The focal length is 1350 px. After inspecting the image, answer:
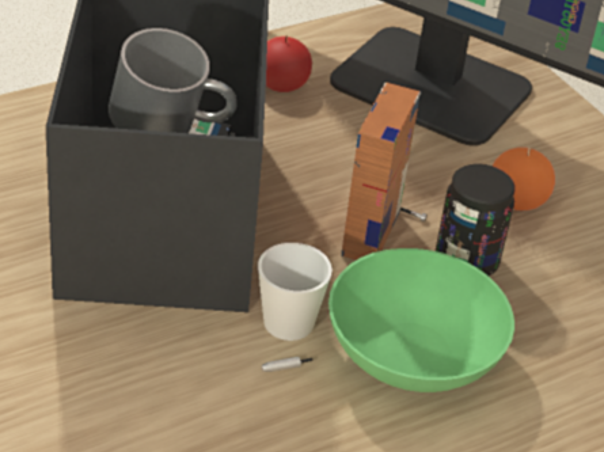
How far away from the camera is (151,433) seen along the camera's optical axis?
1249 millimetres

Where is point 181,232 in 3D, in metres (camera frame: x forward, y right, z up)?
(1.308, -0.117, -0.007)

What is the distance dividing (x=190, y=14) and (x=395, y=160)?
11.70 inches

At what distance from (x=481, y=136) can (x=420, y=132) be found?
7.3cm

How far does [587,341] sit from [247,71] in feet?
1.578

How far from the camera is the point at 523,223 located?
152.4 cm

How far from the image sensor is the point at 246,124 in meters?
1.589

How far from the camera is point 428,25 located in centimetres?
166.9

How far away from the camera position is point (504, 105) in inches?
66.01

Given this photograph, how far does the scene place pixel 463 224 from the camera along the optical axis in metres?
1.395

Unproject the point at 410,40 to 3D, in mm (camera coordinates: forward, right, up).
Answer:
(1771, 142, 244)

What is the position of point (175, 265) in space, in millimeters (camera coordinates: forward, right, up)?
(1336, -125, -39)

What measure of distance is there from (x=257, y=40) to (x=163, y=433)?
0.484 m

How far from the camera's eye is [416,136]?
1.629 meters

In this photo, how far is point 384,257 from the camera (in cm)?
138.3

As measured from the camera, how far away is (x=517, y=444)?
4.200 feet
